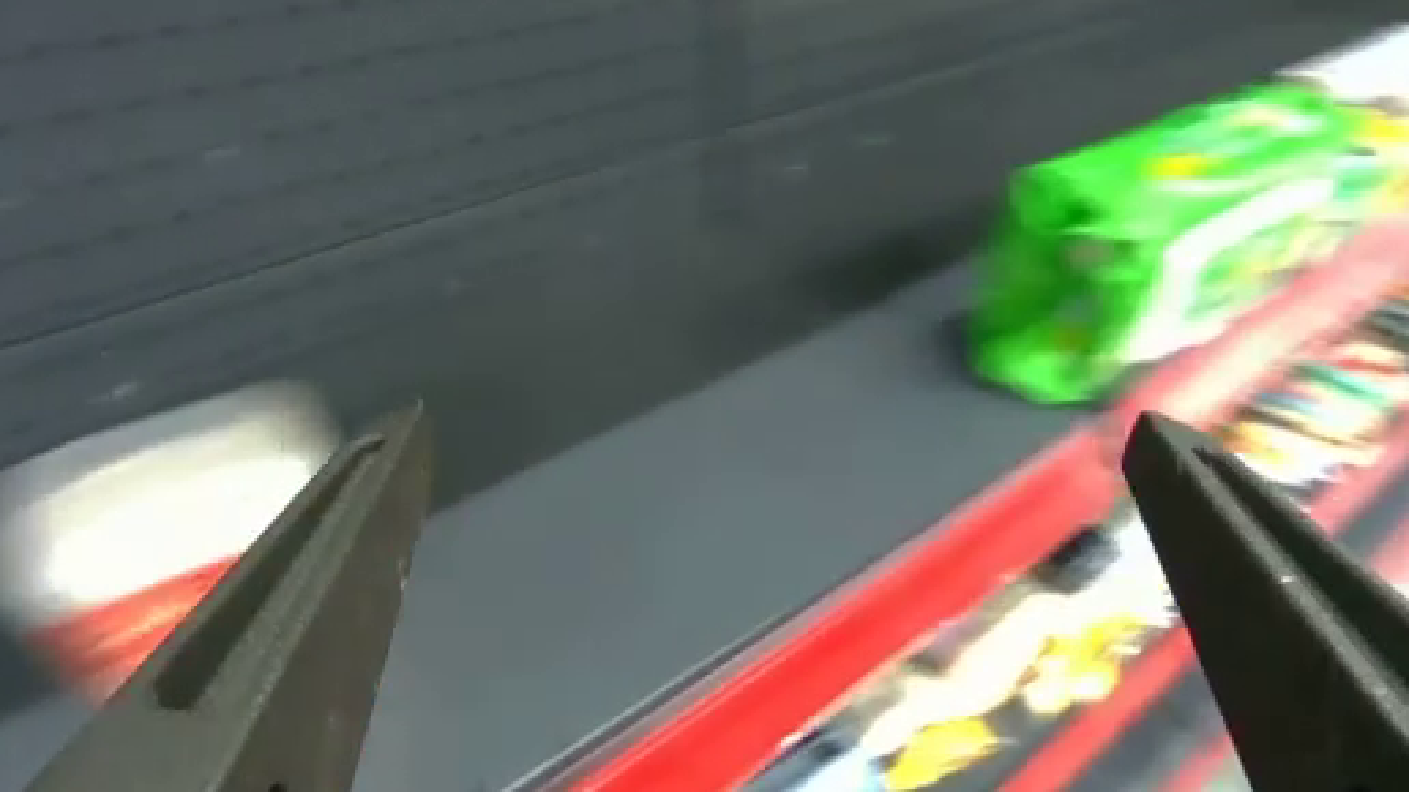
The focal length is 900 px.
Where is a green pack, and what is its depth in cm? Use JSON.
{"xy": [1153, 230], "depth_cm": 38.1}
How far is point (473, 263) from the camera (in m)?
0.550
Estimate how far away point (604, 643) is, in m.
0.334
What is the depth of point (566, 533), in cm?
38.0
